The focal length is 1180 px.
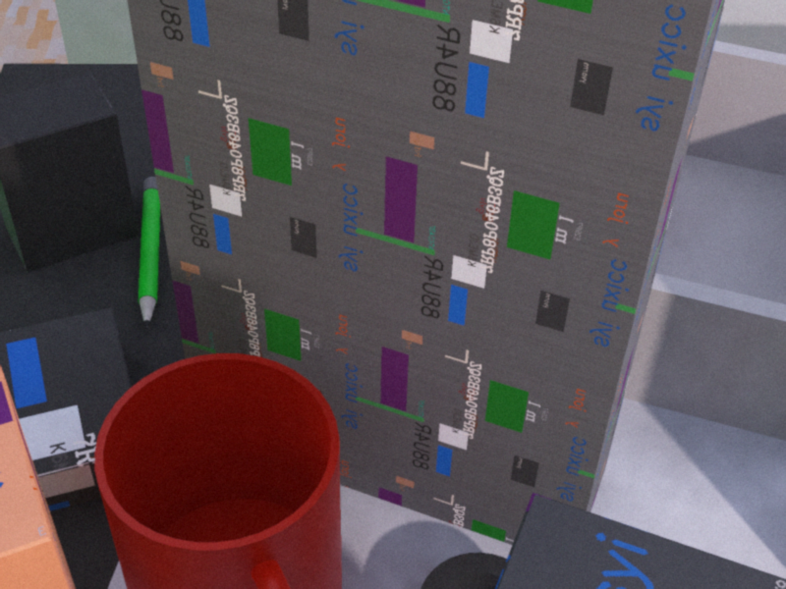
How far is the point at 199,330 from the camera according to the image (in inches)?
19.19

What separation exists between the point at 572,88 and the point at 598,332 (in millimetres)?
97

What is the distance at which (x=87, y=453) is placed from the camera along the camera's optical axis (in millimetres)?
504

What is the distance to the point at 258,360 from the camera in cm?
44.9

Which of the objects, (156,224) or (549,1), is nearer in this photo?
(549,1)

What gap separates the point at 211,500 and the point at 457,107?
0.234 m

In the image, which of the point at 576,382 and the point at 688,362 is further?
the point at 688,362

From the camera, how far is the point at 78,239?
0.617m

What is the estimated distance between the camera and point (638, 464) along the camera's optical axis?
53.9cm

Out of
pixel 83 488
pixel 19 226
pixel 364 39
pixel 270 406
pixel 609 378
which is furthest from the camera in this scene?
pixel 19 226

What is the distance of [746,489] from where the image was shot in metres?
0.531

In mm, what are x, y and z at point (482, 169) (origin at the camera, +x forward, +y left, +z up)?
(370, -28, 39)

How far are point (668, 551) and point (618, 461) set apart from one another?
0.907 ft

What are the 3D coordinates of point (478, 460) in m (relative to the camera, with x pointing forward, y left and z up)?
(0.475, -0.035, -0.067)

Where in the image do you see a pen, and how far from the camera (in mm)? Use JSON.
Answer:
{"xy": [149, 249], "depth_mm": 617}

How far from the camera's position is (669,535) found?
0.513m

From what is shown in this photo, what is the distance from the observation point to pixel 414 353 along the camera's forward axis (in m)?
0.445

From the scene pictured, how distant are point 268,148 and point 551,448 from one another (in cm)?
15.8
